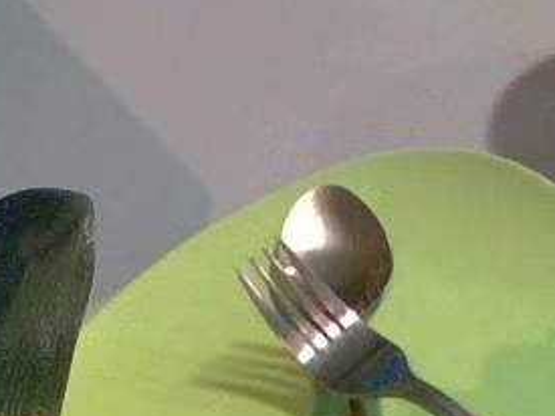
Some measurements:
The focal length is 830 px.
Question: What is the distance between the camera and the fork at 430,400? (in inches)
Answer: 8.8 in

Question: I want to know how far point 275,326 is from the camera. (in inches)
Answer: 10.2 in

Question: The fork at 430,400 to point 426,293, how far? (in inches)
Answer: 2.3 in

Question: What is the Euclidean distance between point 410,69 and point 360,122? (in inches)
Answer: 1.8 in

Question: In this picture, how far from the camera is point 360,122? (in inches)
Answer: 14.6 in

